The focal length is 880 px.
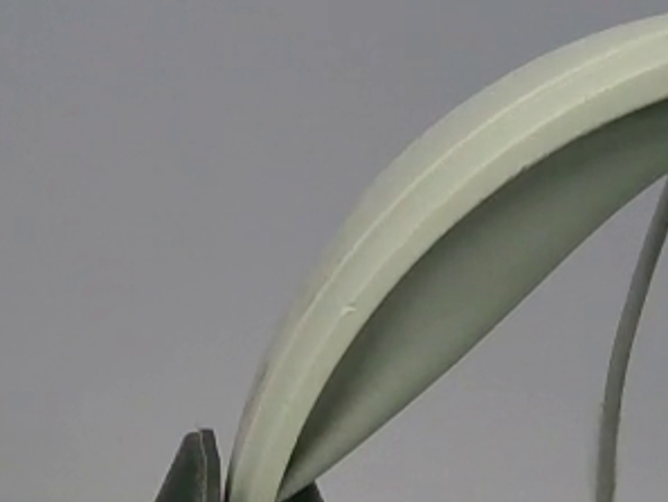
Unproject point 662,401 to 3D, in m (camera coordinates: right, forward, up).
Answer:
(0.232, 0.620, -0.107)

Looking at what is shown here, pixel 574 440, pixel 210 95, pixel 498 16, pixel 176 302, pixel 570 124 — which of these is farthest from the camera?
pixel 574 440

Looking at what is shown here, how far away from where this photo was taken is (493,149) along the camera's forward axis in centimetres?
11.1

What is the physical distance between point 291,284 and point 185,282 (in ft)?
0.24

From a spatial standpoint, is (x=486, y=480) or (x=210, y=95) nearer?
(x=210, y=95)

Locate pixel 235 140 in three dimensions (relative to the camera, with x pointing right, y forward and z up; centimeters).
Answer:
(-6.0, 53.8, 6.4)

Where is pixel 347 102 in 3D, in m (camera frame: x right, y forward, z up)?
(0.007, 0.520, 0.083)

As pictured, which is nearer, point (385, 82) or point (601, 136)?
point (601, 136)

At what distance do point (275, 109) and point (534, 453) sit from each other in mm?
329

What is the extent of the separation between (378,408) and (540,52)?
0.40 meters

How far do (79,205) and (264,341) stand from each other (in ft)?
0.51

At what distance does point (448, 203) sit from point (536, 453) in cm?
59.0

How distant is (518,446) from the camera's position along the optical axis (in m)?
0.66

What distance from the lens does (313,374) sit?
0.370 ft

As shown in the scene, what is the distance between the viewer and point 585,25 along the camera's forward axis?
48.2 centimetres

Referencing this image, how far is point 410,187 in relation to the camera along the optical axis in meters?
0.11

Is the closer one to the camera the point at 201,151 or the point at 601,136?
the point at 601,136

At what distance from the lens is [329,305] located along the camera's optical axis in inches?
4.47

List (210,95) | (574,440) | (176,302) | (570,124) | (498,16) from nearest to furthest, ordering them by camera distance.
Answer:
1. (570,124)
2. (498,16)
3. (210,95)
4. (176,302)
5. (574,440)

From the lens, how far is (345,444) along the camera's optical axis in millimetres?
120

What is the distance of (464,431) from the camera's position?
0.65 meters

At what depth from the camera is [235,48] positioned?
509mm

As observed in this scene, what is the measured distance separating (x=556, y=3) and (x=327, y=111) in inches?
5.35
